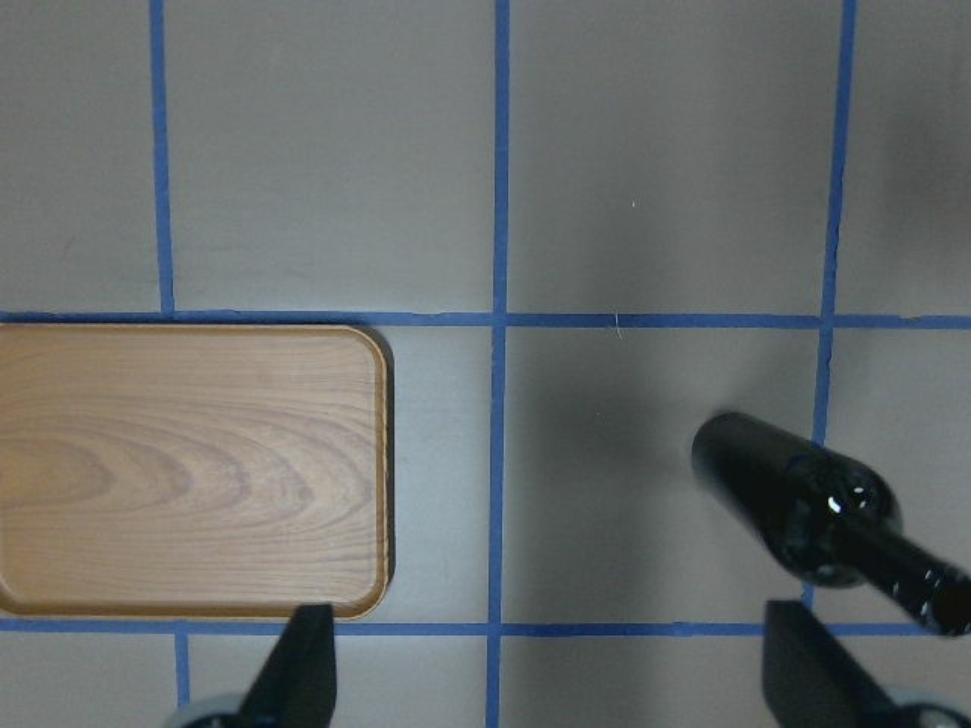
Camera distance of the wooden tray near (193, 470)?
The wooden tray sits about 52.8 cm away.

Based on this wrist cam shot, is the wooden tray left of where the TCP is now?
Yep

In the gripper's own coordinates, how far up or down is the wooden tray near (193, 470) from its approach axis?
Go 6.0 cm down.

